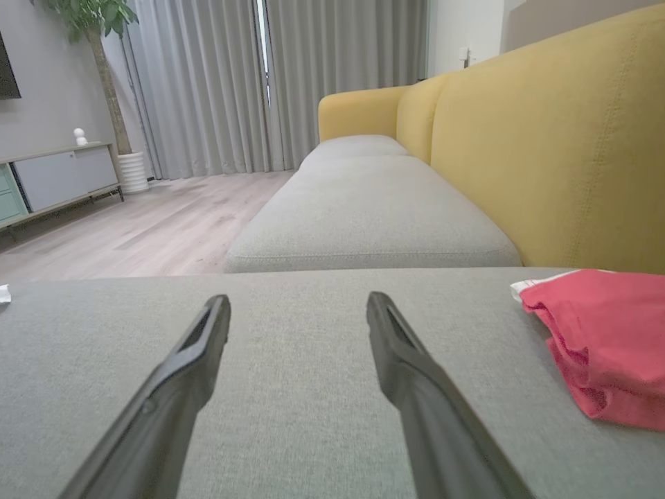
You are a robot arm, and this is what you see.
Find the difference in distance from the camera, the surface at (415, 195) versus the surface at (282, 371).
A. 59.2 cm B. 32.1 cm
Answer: A.
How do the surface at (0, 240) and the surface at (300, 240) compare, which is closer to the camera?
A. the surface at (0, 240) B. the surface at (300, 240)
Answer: B.
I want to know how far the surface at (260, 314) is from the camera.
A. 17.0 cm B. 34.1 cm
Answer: B.
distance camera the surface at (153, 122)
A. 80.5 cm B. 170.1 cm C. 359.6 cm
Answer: C.
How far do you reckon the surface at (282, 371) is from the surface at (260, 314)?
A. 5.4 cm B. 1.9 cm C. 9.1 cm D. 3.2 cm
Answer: C.
